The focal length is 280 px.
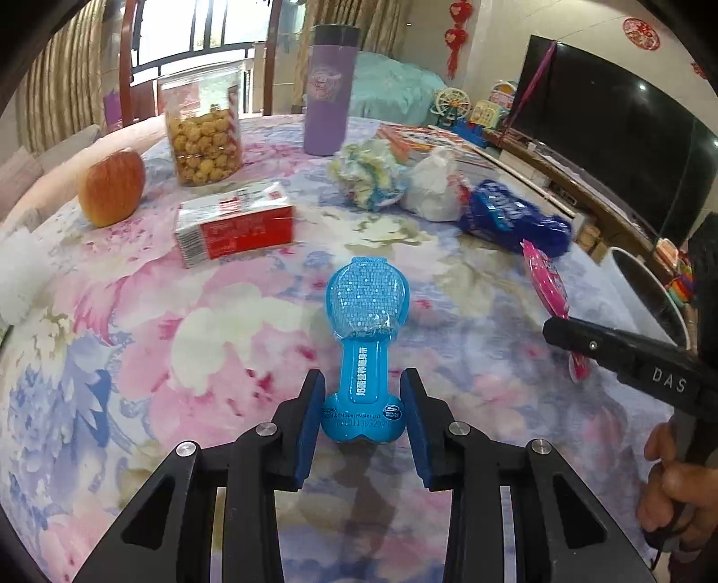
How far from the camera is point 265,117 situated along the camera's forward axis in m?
0.473

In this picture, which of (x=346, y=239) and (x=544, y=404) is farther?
(x=346, y=239)

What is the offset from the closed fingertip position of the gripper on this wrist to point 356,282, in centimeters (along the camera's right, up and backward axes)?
(-0.3, 4.8, -0.8)

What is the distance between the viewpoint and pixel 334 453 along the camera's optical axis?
0.111 m

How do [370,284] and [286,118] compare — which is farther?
[286,118]

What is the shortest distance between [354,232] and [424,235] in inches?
2.33

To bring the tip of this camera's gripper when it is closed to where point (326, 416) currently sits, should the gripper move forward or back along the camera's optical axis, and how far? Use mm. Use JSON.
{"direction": "back", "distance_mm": 26}

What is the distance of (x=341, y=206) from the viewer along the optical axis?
23.5 centimetres

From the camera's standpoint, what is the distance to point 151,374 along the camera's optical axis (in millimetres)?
116

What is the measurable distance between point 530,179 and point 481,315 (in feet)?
4.440

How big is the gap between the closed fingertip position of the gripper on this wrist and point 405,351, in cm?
3.2

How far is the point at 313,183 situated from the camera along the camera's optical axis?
26.5 cm

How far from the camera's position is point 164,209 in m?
0.213

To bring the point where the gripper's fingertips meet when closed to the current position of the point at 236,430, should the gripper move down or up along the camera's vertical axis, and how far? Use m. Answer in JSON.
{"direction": "down", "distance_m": 0.023}

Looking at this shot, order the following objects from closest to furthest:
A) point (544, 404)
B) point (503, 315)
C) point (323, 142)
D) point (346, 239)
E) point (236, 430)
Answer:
point (236, 430) < point (544, 404) < point (503, 315) < point (346, 239) < point (323, 142)

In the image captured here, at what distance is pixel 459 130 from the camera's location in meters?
1.384

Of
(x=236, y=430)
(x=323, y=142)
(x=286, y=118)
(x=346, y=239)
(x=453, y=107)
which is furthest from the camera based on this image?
(x=453, y=107)

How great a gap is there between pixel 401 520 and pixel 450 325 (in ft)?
0.376

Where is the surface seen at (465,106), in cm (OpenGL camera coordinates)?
(65.3, 129.1, -133.4)

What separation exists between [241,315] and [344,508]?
4.58 inches

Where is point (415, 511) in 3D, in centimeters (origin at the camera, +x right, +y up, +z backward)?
(2.3, -9.1, -9.7)

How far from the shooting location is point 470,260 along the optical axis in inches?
8.23

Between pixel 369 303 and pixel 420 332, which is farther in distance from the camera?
pixel 420 332

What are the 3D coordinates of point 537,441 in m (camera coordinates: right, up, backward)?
(0.053, -0.041, -0.064)

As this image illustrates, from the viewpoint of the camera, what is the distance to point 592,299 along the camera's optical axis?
8.26 inches

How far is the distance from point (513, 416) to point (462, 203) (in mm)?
182

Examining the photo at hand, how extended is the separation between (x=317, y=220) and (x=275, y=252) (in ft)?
0.169
